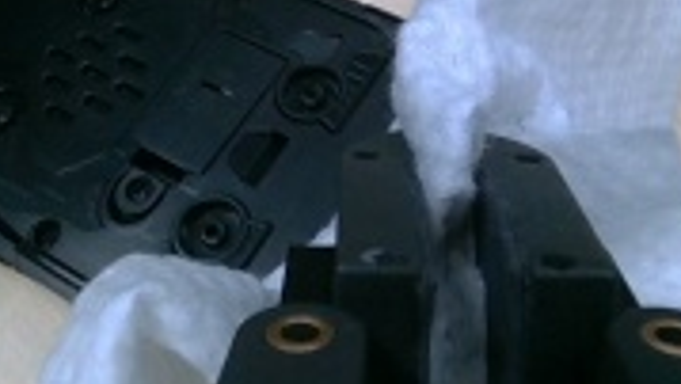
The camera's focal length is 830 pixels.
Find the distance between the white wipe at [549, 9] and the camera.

about 12.5 cm

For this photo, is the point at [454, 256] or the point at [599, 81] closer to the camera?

the point at [454, 256]

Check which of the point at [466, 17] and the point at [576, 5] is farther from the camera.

the point at [576, 5]

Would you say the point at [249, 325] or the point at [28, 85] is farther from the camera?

the point at [28, 85]

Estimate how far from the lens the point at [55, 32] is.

about 14.8 cm

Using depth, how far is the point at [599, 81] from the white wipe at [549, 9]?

about 2.3 cm

